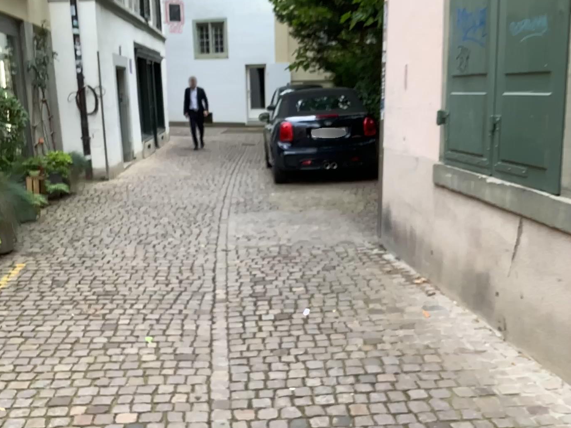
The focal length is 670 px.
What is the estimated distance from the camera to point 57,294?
4.75 meters

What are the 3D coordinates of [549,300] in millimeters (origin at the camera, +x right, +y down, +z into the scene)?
(1284, 425, 3306)

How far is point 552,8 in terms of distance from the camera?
3224 millimetres

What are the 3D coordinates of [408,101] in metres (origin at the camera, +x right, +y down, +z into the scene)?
(0.91, -0.83, 5.03)

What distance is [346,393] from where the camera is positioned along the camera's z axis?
10.4ft

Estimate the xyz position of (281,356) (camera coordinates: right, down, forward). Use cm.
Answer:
(-2, 78, 362)

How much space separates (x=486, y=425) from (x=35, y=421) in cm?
196

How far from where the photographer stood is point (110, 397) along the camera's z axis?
10.3ft

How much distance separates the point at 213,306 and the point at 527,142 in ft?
7.30

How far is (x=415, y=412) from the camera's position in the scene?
117 inches

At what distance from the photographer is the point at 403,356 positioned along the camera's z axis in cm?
357

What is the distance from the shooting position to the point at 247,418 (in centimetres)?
294

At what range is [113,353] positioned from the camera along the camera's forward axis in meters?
3.66

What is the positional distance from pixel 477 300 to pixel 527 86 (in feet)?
4.40

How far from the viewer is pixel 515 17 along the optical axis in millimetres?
3552
